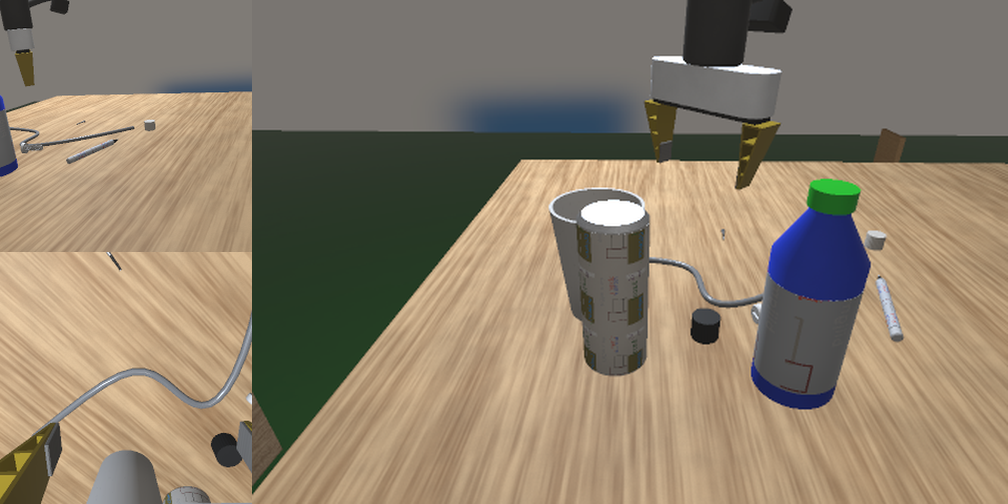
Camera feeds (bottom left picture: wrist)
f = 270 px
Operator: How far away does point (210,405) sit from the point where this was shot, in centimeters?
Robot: That's 25.9 cm.
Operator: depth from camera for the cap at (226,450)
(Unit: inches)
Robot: It's 10.2 in away.
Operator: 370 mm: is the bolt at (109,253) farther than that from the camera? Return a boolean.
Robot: false
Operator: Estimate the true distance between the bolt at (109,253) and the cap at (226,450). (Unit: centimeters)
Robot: Roughly 20.4 cm.
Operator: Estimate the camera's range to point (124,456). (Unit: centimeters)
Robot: That's 27.6 cm.
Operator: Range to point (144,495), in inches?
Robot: I'd estimate 8.9 in.
